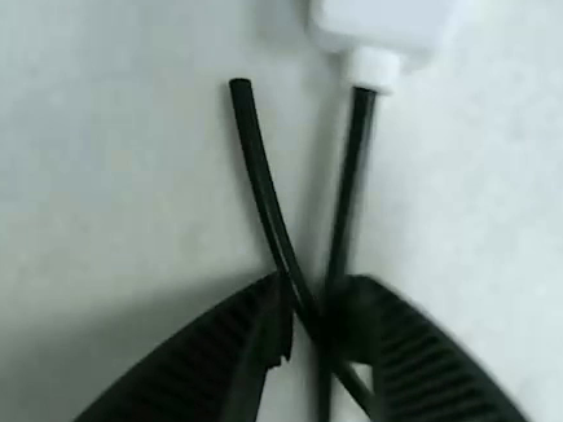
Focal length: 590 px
Could you estimate how far the spot at x=80, y=381 is from the camera in centimeters?
13.6 cm

Can you tell if the spot at x=179, y=354 is more than 20 cm away from the camera? (yes/no)
no

Between the spot at x=234, y=376 and the spot at x=25, y=216, how much farther out is the latter in centimeters?
3.8 cm

Length of the straight line joining the spot at x=179, y=354 and the spot at x=425, y=388 in centimeters?
4.2 cm

How far from the camera would you say the spot at x=422, y=115 is in centimeters?
12.9 cm

